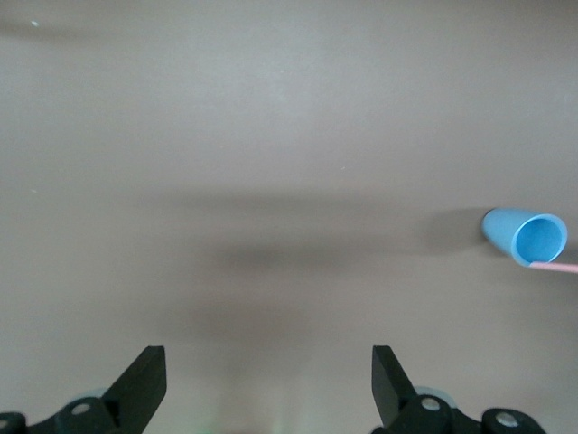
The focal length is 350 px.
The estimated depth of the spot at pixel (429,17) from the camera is 20.0 inches.
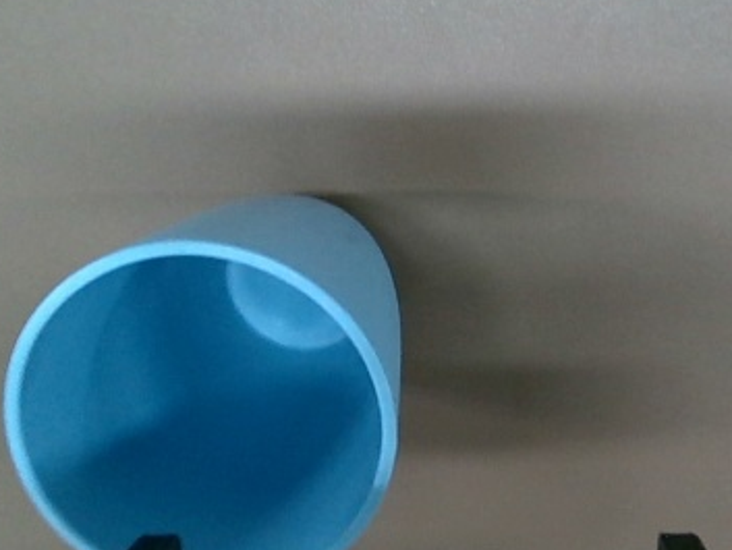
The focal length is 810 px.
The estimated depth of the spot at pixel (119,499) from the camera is 7.8 inches.
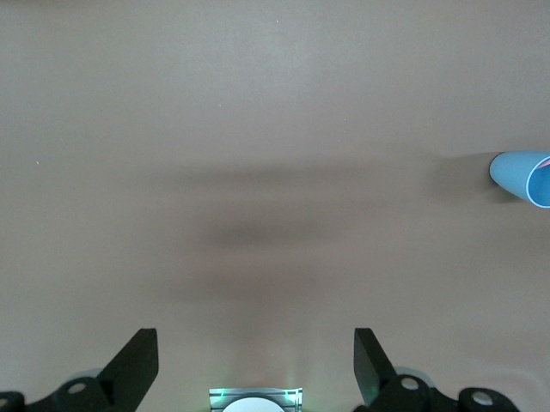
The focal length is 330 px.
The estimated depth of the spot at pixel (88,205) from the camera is 21.8 inches.
